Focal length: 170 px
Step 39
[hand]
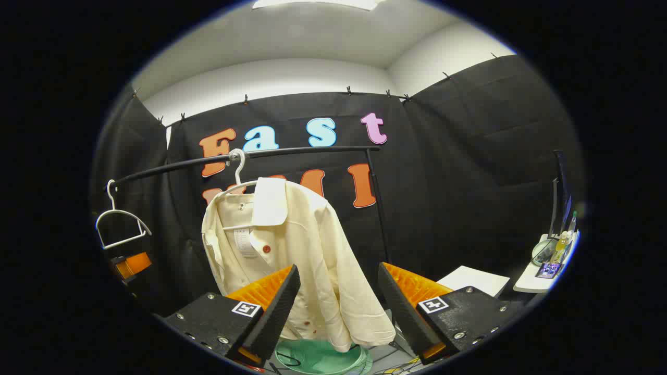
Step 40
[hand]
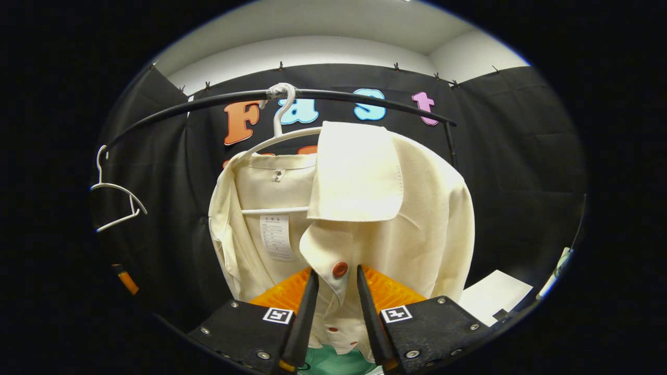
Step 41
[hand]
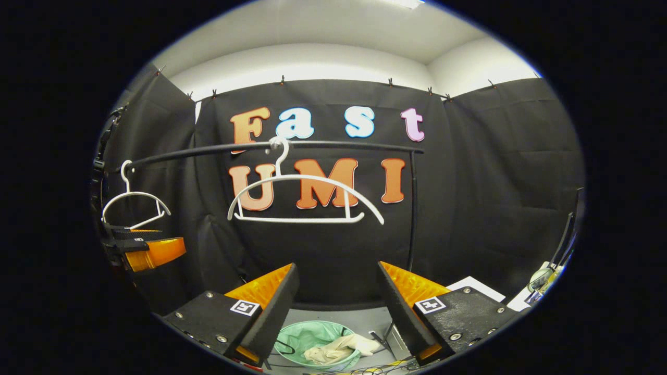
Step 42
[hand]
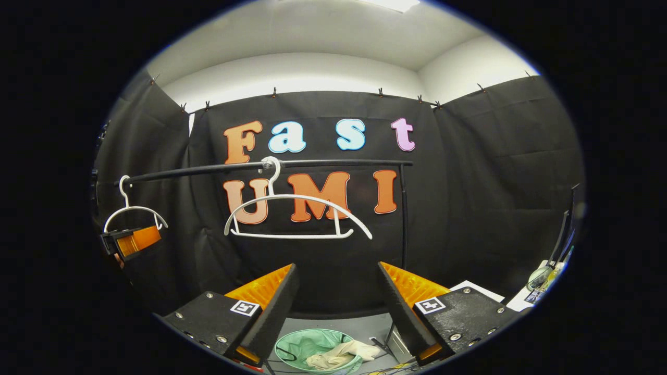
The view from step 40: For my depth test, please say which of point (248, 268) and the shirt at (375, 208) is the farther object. The more distant is point (248, 268).
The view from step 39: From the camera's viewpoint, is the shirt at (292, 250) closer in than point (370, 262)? Yes.
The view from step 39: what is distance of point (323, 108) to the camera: I'd say 1.13 m.
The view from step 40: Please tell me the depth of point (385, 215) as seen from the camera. Depth: 0.11 m.
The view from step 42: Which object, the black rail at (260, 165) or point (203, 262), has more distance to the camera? My answer is point (203, 262).
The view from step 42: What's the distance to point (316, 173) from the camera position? About 1.06 m.
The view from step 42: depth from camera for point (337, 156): Approximately 1.08 m.
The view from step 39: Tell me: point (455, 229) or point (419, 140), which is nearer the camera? Should be point (455, 229).
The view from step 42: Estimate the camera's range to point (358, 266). Maybe 1.13 m.
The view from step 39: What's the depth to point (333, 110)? About 1.14 m.
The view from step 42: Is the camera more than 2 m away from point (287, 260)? No.
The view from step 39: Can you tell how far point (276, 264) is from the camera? 0.28 m or so.
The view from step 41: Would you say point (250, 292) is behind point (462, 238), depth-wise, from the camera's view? No.
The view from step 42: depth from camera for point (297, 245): That's 1.07 m.
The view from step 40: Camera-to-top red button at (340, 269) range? That's 0.12 m.
